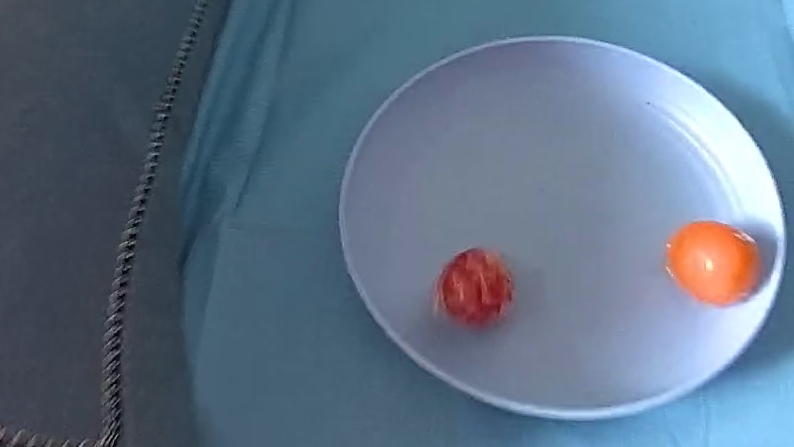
Query: Is the red speckled fruit seen at (475, 286) too wide to fit between gripper fingers opened all the way to 0.5 inches? Return JSON.
Result: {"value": true}
Query: Looking through the camera, how would the red speckled fruit seen at (475, 286) have to move, left/right, up/down and forward/back, to end up at the orange fruit seen at (713, 260)? (in inches) Use signs: + is left and down and forward. Return JSON.
Result: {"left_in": -3.9, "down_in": -0.4, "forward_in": -0.3}
Query: Looking at this image, is the pale lilac plate seen at (552, 114) placed to the right or the left of the orange fruit seen at (713, 260)? Return JSON.
Result: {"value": "left"}
Query: On the screen, which way vertically is the pale lilac plate seen at (552, 114) from the orange fruit seen at (713, 260)? Up or down? Return JSON.
Result: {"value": "up"}
Query: Horizontally in the photo, is the path from the padded blue-grey armrest seen at (52, 134) to the orange fruit seen at (713, 260) to the right or to the left? Return JSON.
Result: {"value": "right"}
Query: Answer up or down. In the frame, which way is the orange fruit seen at (713, 260) from the padded blue-grey armrest seen at (52, 134)? Return JSON.
Result: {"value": "down"}
